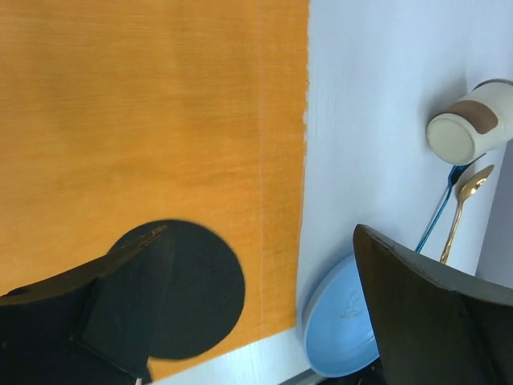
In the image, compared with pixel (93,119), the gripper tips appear lower.
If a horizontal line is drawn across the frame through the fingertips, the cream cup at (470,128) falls above it.
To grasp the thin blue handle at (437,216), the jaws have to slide right.
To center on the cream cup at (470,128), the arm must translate right.
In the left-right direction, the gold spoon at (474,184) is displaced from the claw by 0.31 metres right.
